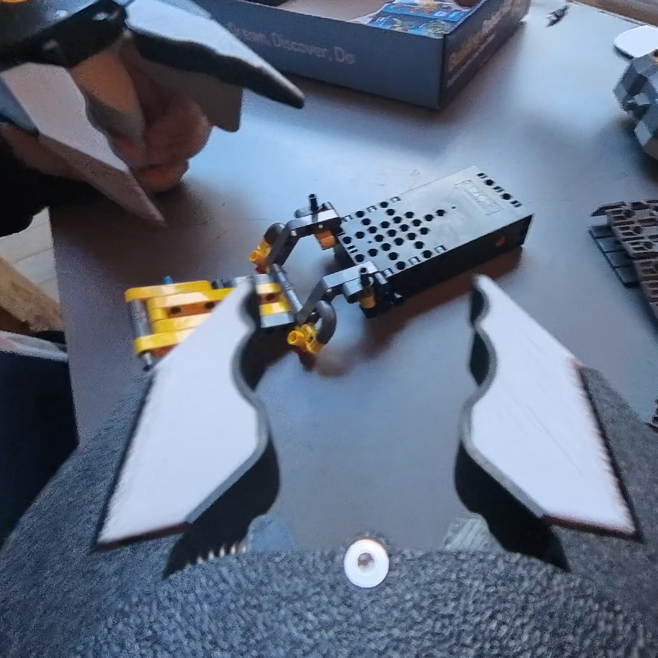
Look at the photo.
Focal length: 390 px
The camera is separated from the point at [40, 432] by 9.0 inches.
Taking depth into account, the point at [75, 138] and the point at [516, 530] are 8.6 inches apart.
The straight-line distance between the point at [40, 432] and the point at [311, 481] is 6.2 inches.
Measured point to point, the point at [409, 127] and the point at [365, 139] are 1.6 inches apart.
